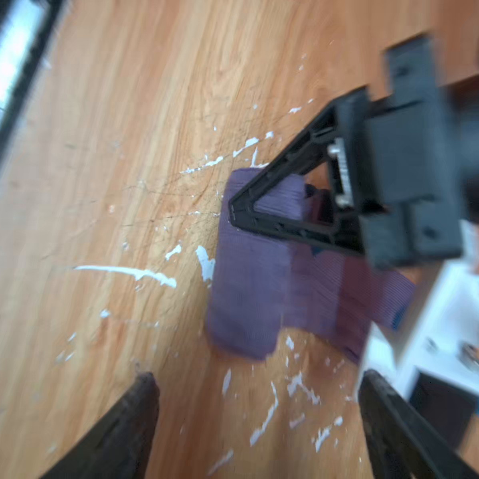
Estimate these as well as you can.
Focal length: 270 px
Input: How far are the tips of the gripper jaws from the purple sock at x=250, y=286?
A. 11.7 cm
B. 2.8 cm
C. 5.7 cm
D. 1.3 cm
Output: C
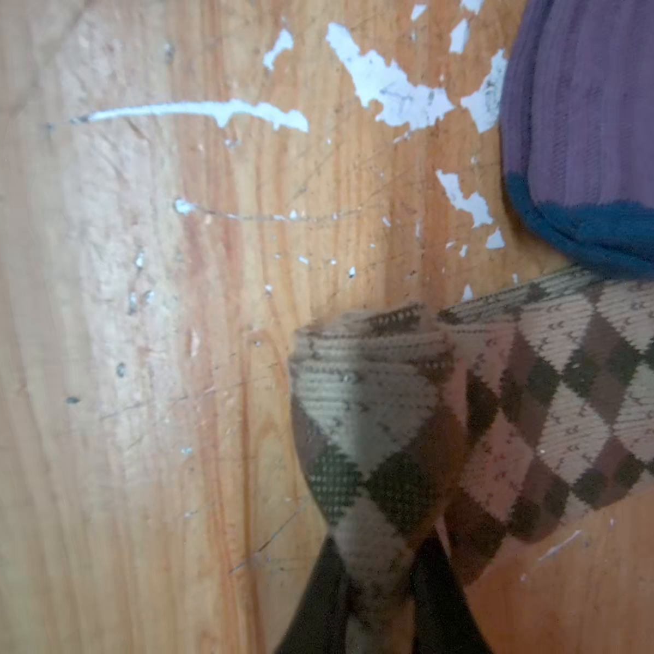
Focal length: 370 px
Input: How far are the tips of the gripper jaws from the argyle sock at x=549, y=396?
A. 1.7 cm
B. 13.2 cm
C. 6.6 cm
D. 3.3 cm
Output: C
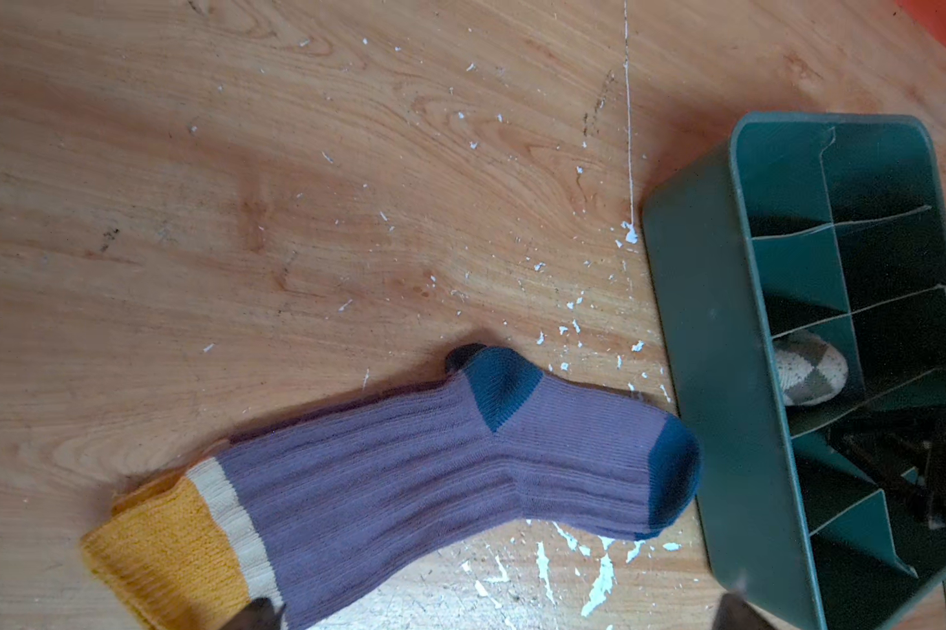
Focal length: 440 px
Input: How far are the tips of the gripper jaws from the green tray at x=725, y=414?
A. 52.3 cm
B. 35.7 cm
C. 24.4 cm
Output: C
